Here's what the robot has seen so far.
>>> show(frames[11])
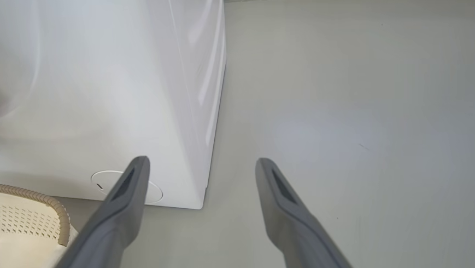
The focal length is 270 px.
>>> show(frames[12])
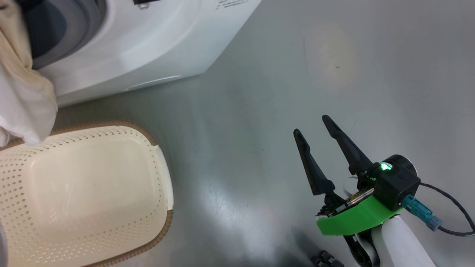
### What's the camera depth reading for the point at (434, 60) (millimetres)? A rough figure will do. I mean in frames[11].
623 mm.

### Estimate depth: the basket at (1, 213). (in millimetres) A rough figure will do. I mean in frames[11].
353 mm.

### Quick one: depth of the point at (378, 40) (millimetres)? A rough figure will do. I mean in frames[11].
678 mm.

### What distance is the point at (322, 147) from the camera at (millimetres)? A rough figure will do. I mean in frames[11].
497 mm.

